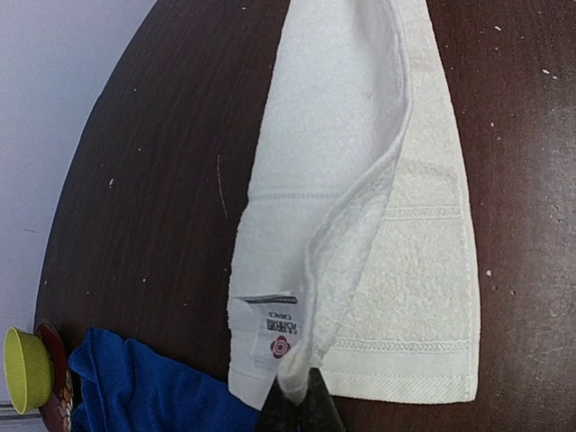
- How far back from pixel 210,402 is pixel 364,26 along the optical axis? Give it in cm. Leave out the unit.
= 4.0
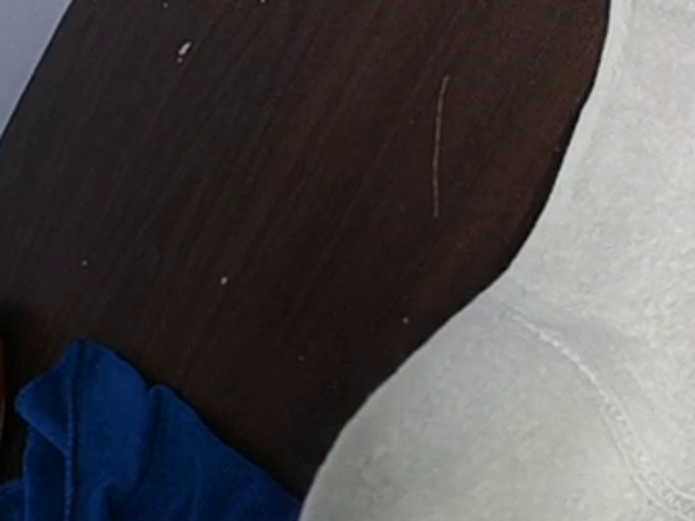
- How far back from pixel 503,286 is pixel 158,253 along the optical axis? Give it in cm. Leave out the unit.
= 10.1
